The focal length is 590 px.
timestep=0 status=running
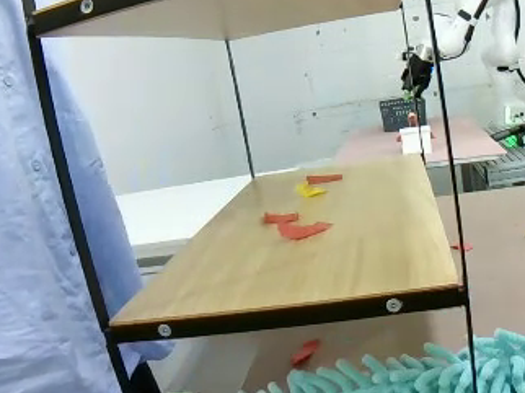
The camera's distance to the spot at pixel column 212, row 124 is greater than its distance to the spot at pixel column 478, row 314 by 2935 millimeters.
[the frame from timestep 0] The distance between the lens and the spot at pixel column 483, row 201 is 978 millimeters.
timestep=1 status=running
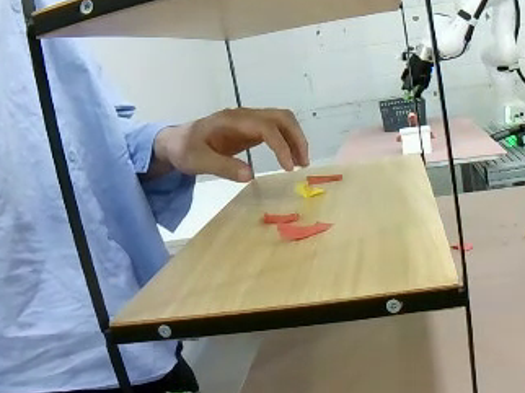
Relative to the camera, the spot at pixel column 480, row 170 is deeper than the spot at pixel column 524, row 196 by 917 millimeters.
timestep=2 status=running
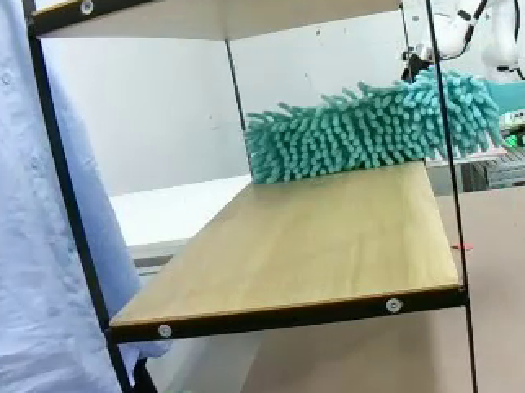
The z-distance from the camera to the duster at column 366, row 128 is 630 millimeters.
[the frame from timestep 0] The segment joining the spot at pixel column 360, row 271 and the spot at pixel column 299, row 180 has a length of 298 millimeters.
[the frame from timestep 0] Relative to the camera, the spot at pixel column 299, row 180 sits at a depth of 624 millimeters.
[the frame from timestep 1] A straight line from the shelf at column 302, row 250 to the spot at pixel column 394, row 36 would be 3332 millimeters long.
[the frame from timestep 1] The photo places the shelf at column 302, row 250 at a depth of 390 millimeters.
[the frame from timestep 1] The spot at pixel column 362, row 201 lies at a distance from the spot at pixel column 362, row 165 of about 156 millimeters.
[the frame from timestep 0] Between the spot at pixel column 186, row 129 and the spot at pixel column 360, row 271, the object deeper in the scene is the spot at pixel column 186, row 129.
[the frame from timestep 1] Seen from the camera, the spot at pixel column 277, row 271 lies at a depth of 362 millimeters.
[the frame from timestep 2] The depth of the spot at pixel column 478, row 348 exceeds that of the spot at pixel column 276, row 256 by 127 millimeters.
